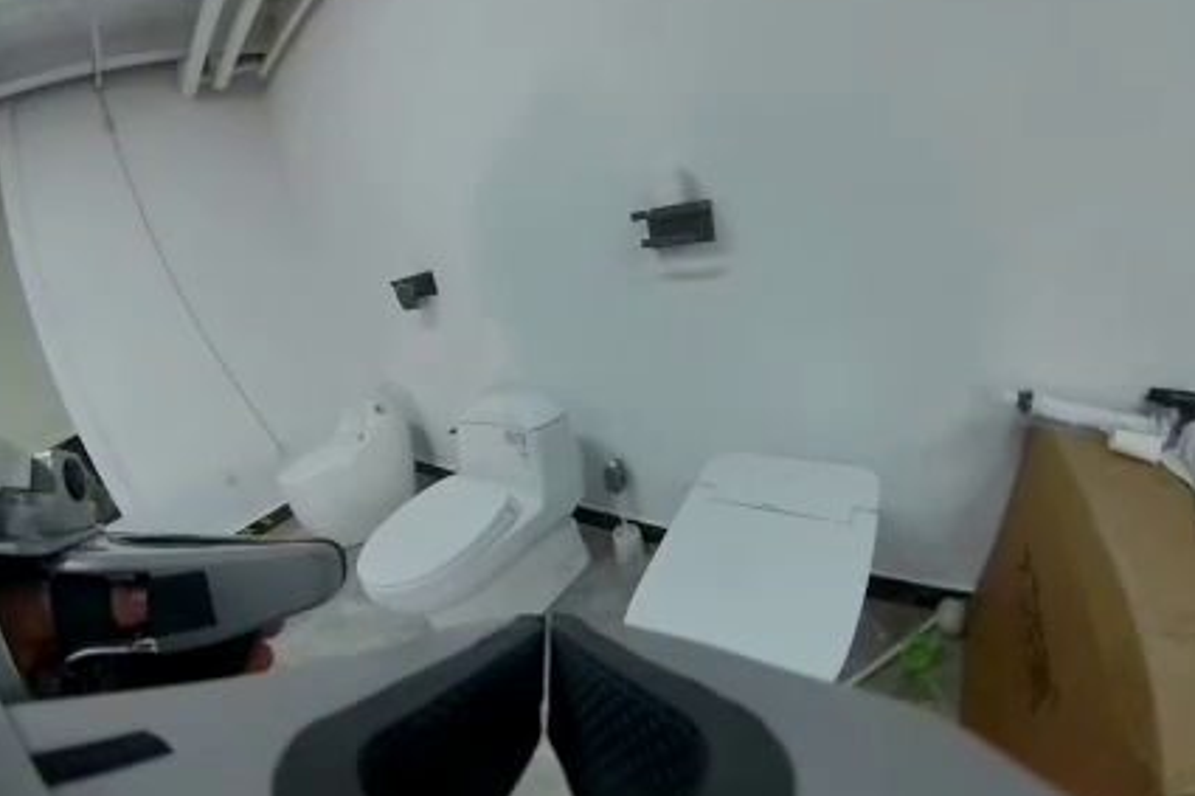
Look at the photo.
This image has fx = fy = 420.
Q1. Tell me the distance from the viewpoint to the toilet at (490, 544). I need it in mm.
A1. Looks like 1085 mm.

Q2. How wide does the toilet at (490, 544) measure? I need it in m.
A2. I'd estimate 0.657 m.

